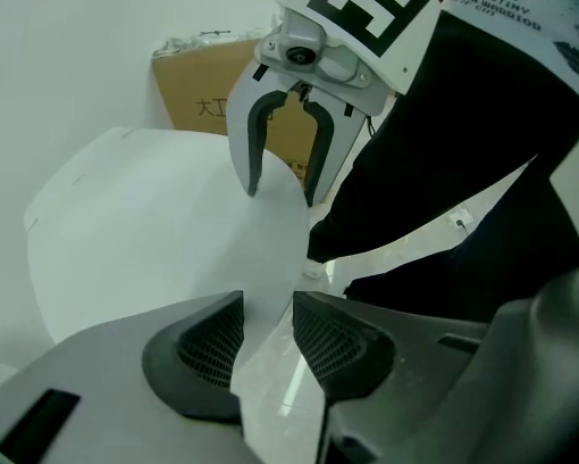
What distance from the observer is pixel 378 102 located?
0.094 meters

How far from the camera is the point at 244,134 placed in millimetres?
111

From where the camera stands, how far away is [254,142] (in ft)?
0.385

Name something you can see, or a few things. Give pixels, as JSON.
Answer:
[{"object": "white toilet lid", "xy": [143, 238]}, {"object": "brown box", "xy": [227, 90]}]

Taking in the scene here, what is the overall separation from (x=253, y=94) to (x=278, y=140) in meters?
0.538

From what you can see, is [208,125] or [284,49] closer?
[284,49]

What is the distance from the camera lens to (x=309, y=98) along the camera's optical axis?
0.097 metres

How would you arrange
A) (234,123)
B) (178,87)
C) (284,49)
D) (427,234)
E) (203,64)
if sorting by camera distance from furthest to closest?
(427,234) → (178,87) → (203,64) → (234,123) → (284,49)

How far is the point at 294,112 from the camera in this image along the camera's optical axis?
0.467 m

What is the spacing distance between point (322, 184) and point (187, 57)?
713 millimetres

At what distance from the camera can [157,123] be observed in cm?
53.7

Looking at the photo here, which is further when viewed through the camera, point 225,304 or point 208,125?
point 208,125

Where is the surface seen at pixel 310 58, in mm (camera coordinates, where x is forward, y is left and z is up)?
(71, -16, 100)

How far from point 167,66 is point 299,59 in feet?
2.528

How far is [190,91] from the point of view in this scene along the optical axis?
464 mm

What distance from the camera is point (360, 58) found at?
7.1 cm

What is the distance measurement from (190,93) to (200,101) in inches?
2.28

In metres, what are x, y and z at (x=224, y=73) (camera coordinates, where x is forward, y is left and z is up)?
(0.399, 0.204, 0.521)
